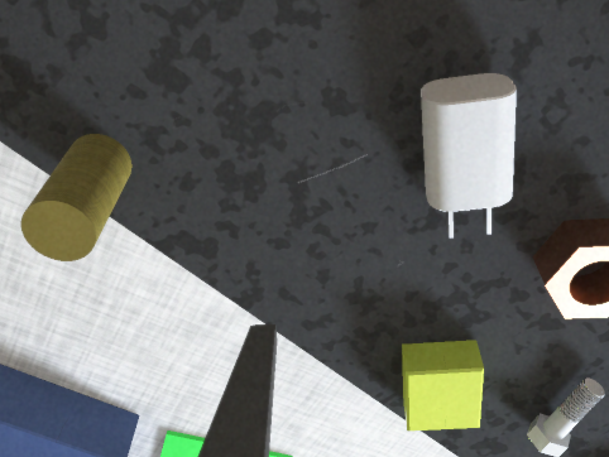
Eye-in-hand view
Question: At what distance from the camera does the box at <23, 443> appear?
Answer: about 26.8 centimeters

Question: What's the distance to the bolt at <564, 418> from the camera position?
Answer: about 27.5 centimeters

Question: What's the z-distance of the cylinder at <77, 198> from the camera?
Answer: about 18.6 centimeters

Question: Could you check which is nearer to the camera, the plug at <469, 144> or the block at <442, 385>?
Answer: the plug

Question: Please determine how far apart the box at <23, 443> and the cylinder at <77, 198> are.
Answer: about 13.7 centimeters

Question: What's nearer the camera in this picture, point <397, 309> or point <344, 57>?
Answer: point <344, 57>

